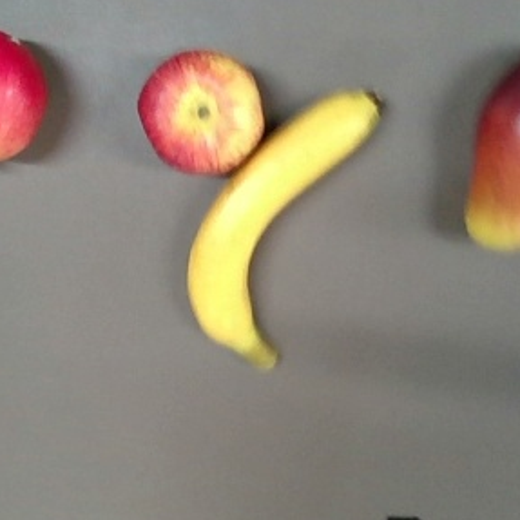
Q1. If a divider were set up midway between the apple at pixel (202, 109) and the banana at pixel (307, 145), which compartment would the banana at pixel (307, 145) end up in, from the camera's view: right or left?
A1. right

Q2. After img = np.flipud(img), which side of the banana at pixel (307, 145) is the apple at pixel (202, 109) on, left or right?
A2. left

